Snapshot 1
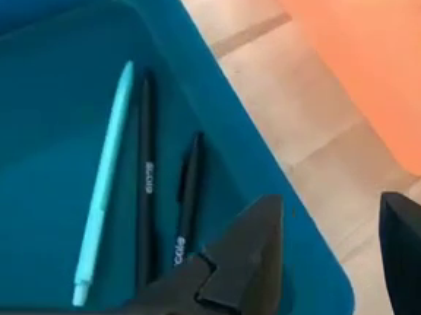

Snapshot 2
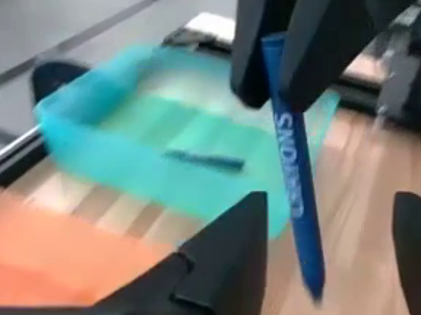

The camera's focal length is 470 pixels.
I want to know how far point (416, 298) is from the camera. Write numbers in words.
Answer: Nine centimetres.
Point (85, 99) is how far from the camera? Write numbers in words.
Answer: Fifty-three centimetres.
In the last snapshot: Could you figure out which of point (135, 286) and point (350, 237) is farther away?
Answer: Point (350, 237).
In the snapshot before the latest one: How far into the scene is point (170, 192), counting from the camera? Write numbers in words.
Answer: Thirty centimetres.
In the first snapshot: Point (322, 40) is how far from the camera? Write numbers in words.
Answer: Thirty-one centimetres.
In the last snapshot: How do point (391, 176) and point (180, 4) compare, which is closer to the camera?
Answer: Point (391, 176).
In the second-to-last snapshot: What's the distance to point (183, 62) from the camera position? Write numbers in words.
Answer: Thirty centimetres.
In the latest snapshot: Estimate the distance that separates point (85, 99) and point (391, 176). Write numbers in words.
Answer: Thirty-four centimetres.
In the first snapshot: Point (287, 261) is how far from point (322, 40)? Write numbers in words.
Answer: Fifteen centimetres.
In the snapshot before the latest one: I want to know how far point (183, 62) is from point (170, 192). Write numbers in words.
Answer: Eight centimetres.
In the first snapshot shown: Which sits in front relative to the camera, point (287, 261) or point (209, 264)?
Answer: Point (209, 264).
